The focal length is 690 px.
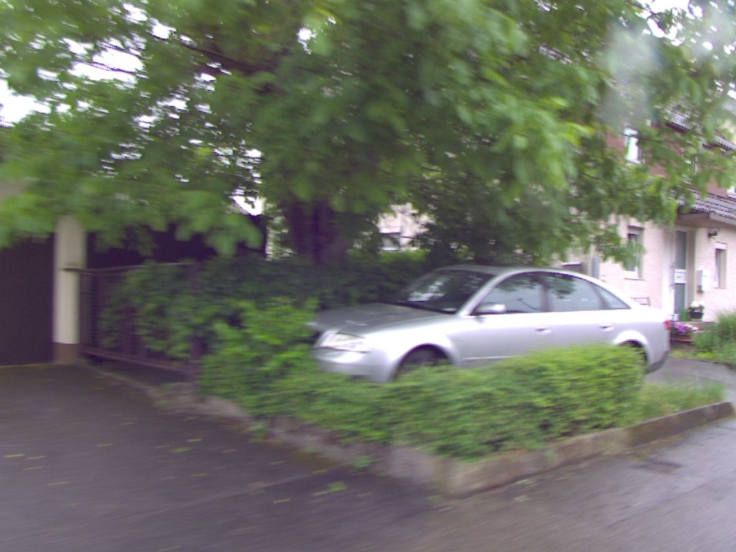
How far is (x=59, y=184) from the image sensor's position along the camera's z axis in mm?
6432

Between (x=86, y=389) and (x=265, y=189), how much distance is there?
340 centimetres

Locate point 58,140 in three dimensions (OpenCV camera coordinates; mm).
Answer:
(-3431, -1444, 7662)

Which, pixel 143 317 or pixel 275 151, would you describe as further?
pixel 143 317

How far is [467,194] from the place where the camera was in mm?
7675

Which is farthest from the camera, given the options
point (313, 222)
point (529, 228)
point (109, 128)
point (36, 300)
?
point (36, 300)

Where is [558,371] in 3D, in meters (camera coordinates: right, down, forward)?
(1.50, 0.73, 5.49)

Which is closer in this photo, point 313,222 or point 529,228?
point 529,228

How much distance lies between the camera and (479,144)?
19.6ft

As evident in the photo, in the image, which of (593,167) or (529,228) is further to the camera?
(593,167)

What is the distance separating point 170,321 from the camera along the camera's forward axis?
755cm

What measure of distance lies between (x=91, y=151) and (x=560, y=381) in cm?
479

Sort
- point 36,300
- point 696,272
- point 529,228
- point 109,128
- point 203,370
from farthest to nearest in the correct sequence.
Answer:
point 696,272 → point 36,300 → point 529,228 → point 203,370 → point 109,128

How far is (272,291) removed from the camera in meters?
7.70

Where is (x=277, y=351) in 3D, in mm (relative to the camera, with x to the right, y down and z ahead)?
(-860, 689, 6496)

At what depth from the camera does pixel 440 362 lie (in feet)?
18.5

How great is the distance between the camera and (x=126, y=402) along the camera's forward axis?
760cm

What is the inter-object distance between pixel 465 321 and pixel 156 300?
3.53m

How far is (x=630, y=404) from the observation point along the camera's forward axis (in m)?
6.26

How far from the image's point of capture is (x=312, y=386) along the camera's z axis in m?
5.90

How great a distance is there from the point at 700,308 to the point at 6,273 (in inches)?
559

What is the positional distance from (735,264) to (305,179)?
49.2ft

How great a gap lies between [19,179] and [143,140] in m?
1.18
